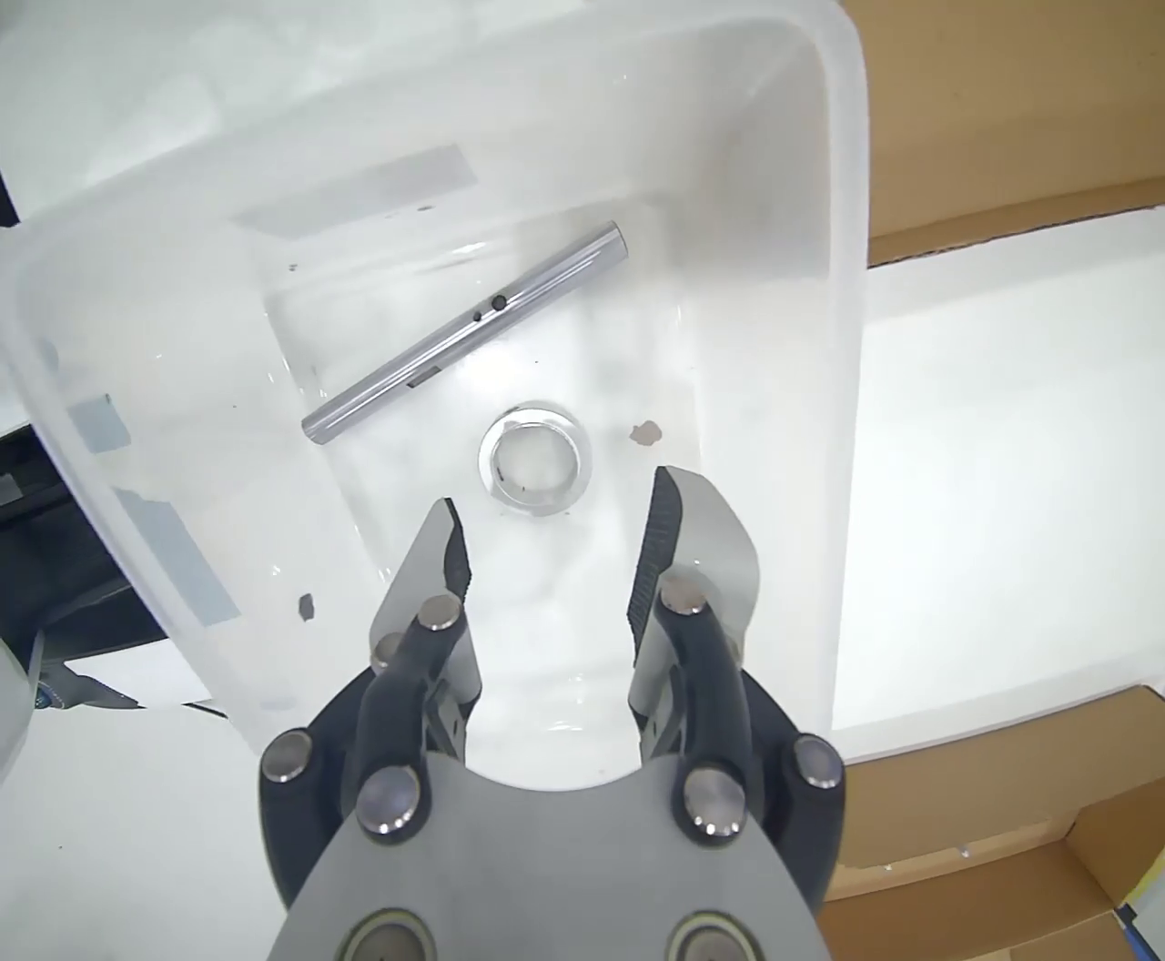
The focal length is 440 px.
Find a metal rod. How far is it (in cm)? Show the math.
Location: (470, 332)
Edges: (304, 432), (622, 237)
Size in the image = √((622 − 304)² + (432 − 237)²) = 373 px
Real size ≈ 16.1 cm
Distance = focal length × real size / size in the image = 440 × 16.1 / 373 = 19.0 cm
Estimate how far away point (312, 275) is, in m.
0.18
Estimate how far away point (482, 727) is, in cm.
27.6
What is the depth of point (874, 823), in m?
0.26
